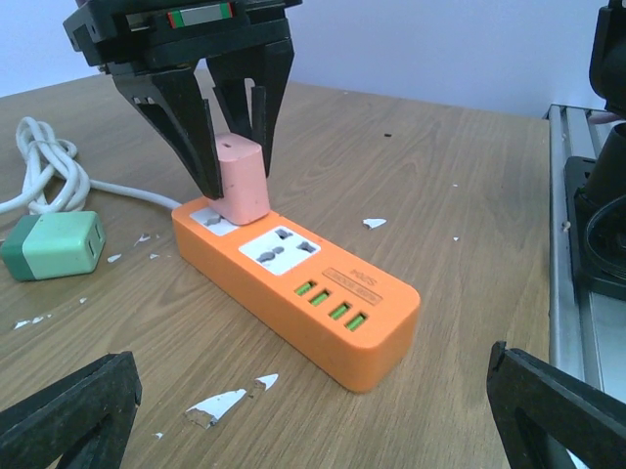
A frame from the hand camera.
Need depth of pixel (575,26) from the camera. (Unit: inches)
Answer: 18.6 in.
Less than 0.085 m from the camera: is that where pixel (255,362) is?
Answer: No.
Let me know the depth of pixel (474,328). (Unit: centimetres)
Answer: 20.6 cm.
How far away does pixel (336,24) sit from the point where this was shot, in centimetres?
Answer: 58.5 cm.
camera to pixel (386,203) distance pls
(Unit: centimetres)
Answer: 31.2 cm.
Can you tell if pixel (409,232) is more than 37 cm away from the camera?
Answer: No.
